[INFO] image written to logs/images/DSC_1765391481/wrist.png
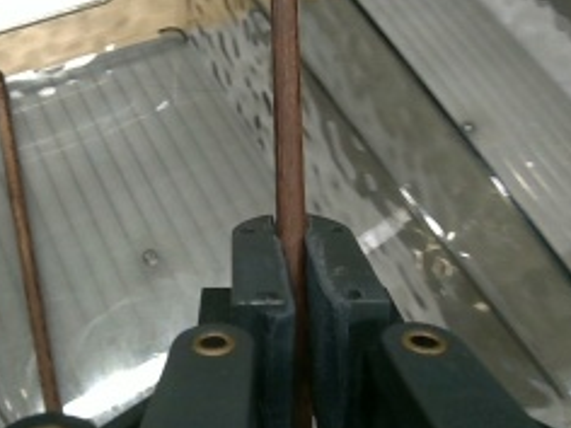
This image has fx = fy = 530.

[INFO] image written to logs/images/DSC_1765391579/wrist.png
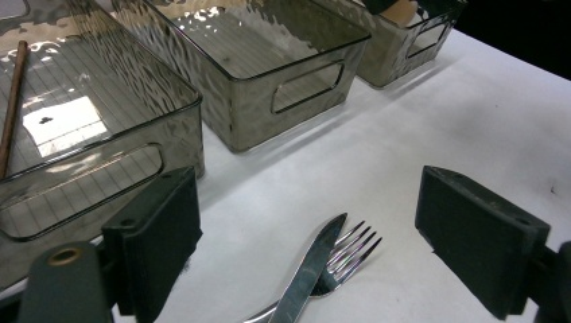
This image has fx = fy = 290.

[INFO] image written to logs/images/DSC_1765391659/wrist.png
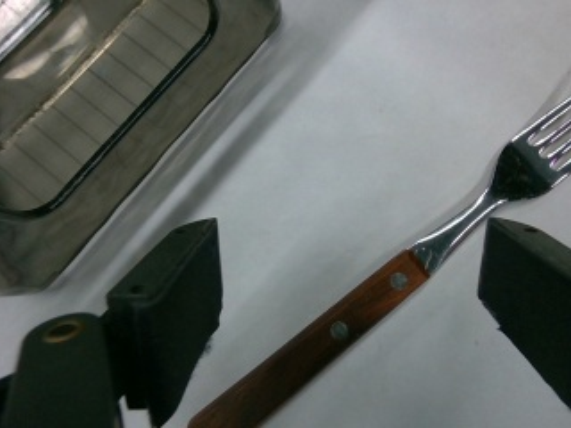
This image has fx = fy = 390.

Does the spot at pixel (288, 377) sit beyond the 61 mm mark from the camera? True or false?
true
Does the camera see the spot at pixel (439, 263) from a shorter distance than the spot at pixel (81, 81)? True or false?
true
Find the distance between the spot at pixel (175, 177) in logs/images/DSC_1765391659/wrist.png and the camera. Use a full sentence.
The z-distance from the camera to the spot at pixel (175, 177) in logs/images/DSC_1765391659/wrist.png is 156 mm.
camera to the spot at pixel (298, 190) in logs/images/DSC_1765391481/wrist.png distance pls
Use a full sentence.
The range from the camera to the spot at pixel (298, 190) in logs/images/DSC_1765391481/wrist.png is 106 mm.
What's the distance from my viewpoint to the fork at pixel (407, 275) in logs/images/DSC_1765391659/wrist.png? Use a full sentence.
Measured from the camera, the fork at pixel (407, 275) in logs/images/DSC_1765391659/wrist.png is 134 mm away.
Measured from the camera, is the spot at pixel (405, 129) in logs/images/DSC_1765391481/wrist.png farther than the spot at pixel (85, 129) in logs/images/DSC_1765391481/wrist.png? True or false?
false
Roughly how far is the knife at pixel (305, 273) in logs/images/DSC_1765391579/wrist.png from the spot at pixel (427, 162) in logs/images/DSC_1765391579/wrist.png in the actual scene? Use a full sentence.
The knife at pixel (305, 273) in logs/images/DSC_1765391579/wrist.png and the spot at pixel (427, 162) in logs/images/DSC_1765391579/wrist.png are 169 mm apart.
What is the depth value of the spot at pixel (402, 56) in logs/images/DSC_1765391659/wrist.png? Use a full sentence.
The distance from the camera to the spot at pixel (402, 56) in logs/images/DSC_1765391659/wrist.png is 156 mm.
